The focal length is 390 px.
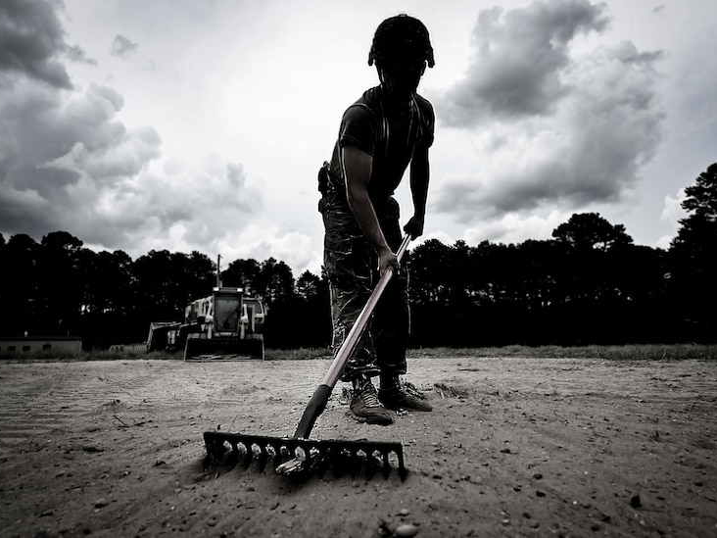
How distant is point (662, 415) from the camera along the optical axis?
2.04 meters

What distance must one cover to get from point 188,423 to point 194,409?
482 mm

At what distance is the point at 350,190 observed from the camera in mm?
2216

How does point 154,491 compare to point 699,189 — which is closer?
point 154,491

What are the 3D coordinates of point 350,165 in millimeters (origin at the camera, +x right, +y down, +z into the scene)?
(-44, -598, 2226)

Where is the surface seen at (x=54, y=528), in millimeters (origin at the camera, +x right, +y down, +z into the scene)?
(-879, 751, 1161)

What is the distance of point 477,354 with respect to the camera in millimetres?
8702

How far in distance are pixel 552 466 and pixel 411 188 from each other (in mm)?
2069

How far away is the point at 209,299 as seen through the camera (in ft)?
55.6

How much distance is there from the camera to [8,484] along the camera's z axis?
1463 mm

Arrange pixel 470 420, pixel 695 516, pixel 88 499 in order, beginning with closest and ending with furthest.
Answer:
pixel 695 516
pixel 88 499
pixel 470 420

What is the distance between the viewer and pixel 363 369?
232 cm

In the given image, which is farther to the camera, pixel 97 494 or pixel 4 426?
pixel 4 426

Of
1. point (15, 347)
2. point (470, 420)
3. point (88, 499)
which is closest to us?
point (88, 499)

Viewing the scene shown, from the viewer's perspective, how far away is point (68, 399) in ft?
10.6

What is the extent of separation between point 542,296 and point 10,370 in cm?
4874

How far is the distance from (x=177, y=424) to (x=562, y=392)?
265 cm

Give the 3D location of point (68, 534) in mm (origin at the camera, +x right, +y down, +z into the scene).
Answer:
(-821, 752, 1135)

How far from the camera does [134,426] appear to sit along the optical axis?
7.31 feet

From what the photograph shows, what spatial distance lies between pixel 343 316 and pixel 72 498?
149 cm

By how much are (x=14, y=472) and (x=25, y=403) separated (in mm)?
1941

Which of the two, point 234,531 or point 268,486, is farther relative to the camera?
point 268,486

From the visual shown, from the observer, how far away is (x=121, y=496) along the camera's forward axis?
1.34 meters
